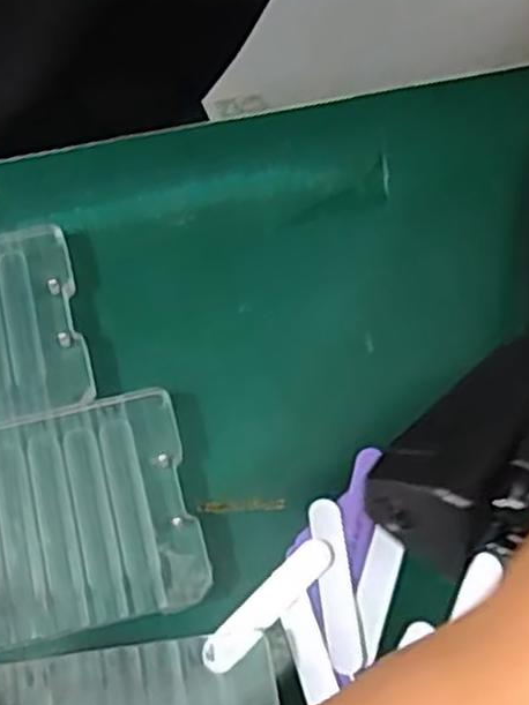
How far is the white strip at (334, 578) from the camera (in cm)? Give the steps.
Edges: (321, 498), (350, 679)
True size ≈ 5.7 cm
Size in the image = sqrt((350 - 321)^2 + (679 - 498)^2) = 183 px
Focal length ≈ 830 px
Depth = focal length * true size / size in the image = 830 * 5.7 / 183 = 25.9 cm
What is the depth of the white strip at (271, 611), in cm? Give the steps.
Edges: (328, 545), (205, 667)
True size ≈ 5.3 cm
Size in the image = sqrt((328 - 205)^2 + (667 - 545)^2) = 173 px
Depth = focal length * true size / size in the image = 830 * 5.3 / 173 = 25.4 cm
